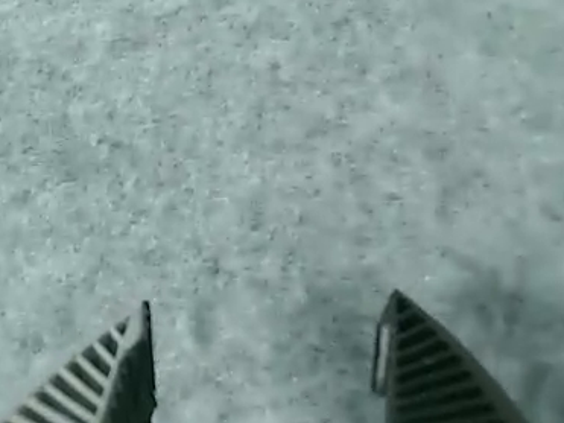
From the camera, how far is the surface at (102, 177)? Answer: approximately 202 mm
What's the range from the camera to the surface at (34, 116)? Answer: approximately 218 mm
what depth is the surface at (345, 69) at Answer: approximately 191 mm
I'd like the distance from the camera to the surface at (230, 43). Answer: approximately 205 mm
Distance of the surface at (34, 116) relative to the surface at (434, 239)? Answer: approximately 132 mm
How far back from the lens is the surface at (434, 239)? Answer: approximately 168 mm
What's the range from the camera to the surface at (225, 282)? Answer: approximately 179 mm
